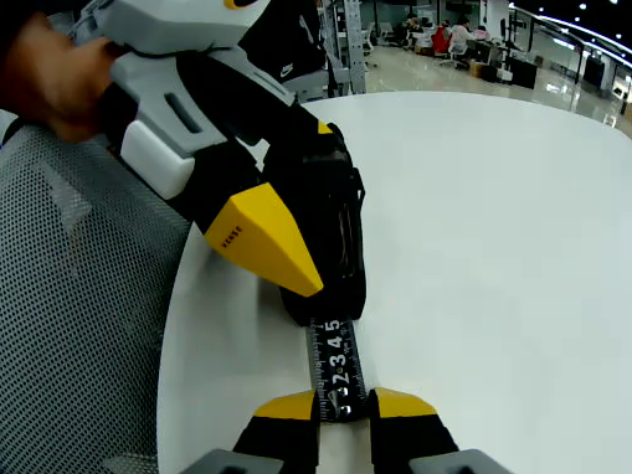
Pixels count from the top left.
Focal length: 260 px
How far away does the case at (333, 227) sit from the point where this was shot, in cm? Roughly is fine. 12 centimeters.
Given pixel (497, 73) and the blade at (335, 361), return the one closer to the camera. The blade at (335, 361).
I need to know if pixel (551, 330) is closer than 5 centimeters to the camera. No.
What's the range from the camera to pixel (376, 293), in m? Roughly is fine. 0.15 meters.
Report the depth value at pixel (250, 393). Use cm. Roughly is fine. 13 centimeters.
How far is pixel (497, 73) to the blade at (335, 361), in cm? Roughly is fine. 479 centimeters.
